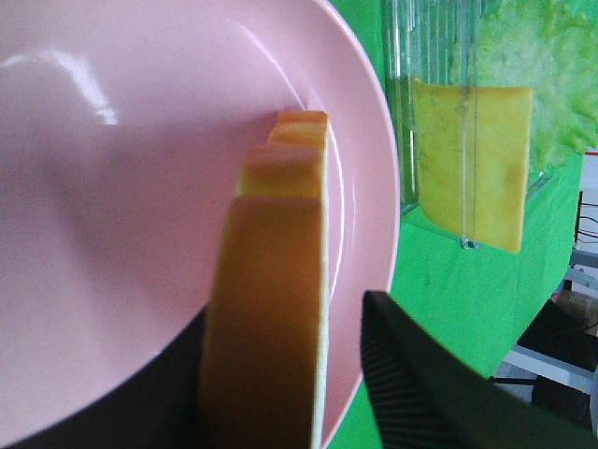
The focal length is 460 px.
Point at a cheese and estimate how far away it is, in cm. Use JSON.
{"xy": [489, 215], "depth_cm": 22.9}
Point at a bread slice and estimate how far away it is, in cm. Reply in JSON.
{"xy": [263, 373], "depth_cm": 6.9}
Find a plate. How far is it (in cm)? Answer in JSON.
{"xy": [135, 103], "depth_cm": 14.1}
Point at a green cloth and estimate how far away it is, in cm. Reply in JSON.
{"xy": [474, 298], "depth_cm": 38.9}
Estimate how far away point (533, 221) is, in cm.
47.0
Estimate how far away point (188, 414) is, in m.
0.072
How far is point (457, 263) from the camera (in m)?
0.352
